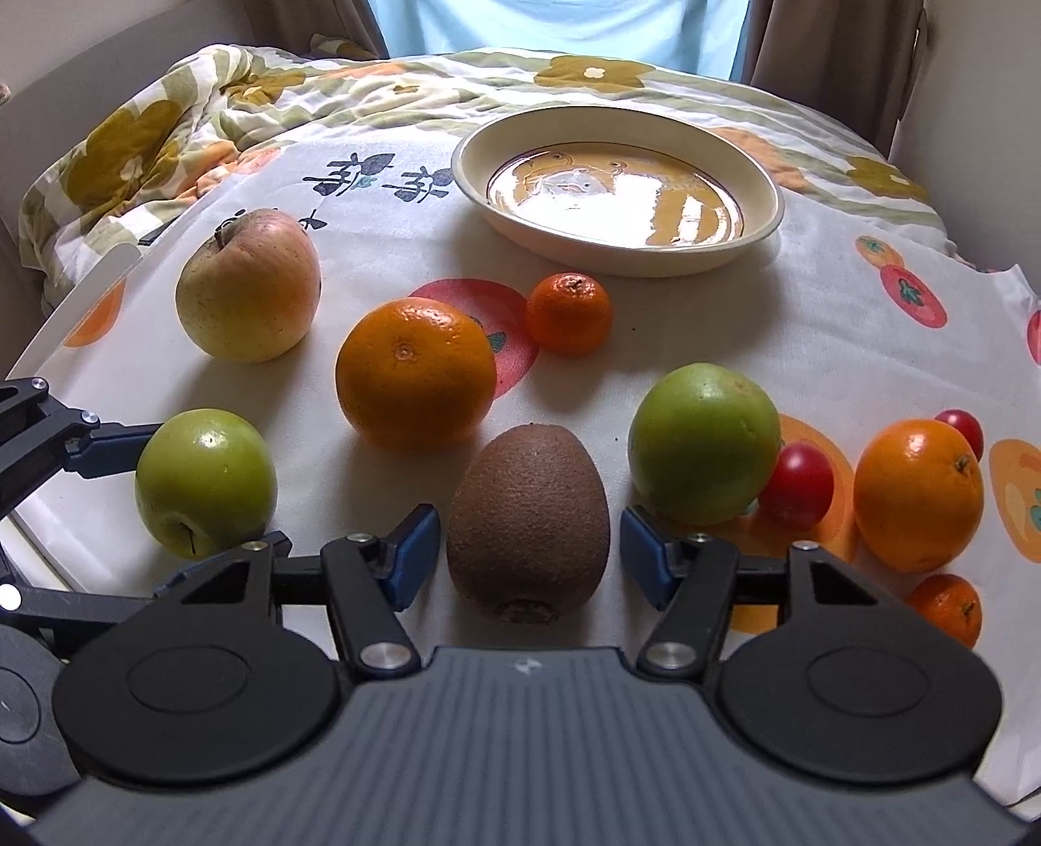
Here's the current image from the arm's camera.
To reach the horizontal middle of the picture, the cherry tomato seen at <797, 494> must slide left.
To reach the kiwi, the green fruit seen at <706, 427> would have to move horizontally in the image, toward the left.
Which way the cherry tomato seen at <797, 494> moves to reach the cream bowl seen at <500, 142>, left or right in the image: left.
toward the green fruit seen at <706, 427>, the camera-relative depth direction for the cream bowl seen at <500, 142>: closer
